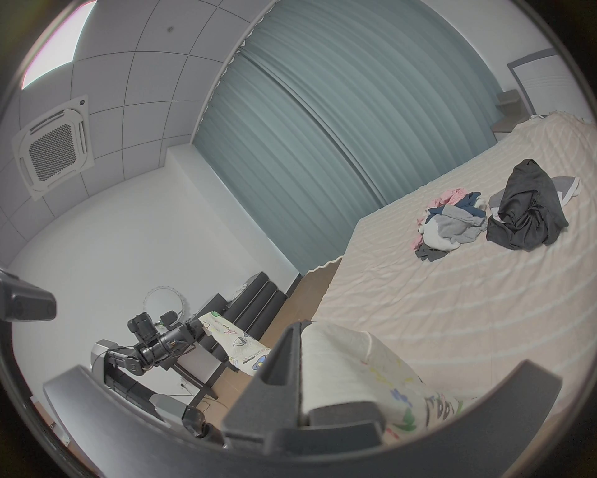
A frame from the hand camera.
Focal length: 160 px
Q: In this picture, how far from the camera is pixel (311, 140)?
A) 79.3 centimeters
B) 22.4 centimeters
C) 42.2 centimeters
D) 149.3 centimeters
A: D) 149.3 centimeters
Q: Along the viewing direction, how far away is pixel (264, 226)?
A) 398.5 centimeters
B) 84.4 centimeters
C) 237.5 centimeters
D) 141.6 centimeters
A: C) 237.5 centimeters
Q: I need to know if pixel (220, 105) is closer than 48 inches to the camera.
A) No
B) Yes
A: A) No
